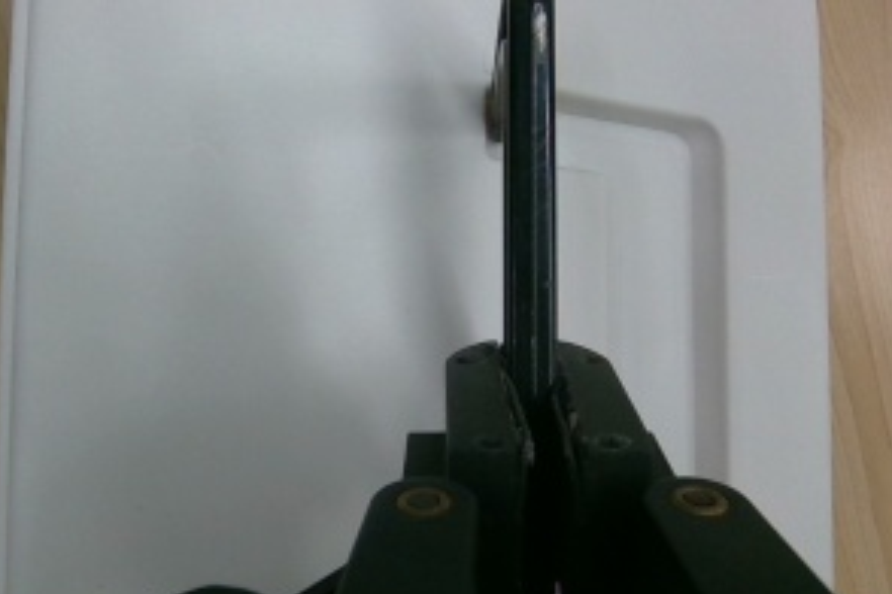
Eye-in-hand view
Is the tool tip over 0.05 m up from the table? Yes.
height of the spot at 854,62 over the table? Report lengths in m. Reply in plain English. Its height is 0.000 m.
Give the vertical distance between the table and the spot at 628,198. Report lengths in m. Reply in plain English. It's 0.023 m up.
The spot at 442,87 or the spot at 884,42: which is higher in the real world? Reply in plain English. It's the spot at 442,87.
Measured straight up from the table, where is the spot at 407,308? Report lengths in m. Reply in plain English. It's 0.031 m up.
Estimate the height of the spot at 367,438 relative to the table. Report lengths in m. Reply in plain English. Its height is 0.032 m.
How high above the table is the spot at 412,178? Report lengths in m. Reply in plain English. It's 0.030 m up.
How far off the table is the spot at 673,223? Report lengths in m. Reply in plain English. Its height is 0.022 m.
